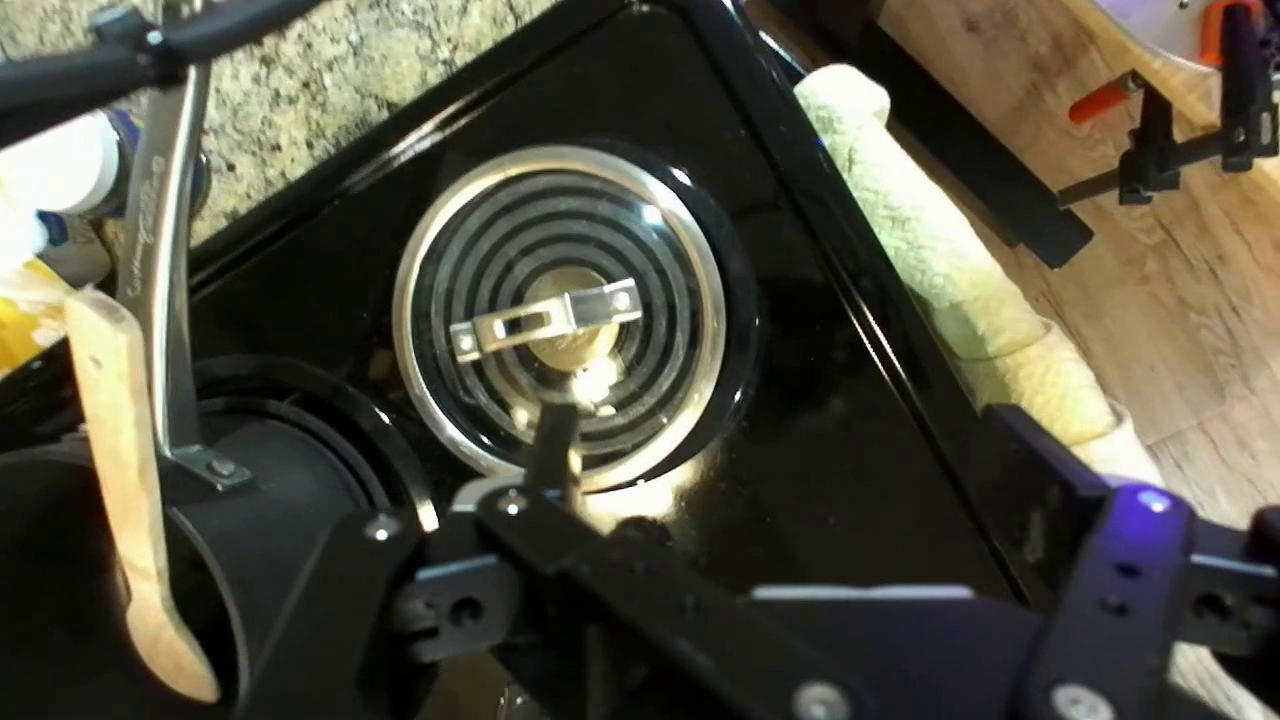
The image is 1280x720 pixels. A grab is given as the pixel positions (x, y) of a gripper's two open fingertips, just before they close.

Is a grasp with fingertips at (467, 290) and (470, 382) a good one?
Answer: No

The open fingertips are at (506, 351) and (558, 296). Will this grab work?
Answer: No

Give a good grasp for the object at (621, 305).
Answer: [[556, 279], [576, 356]]

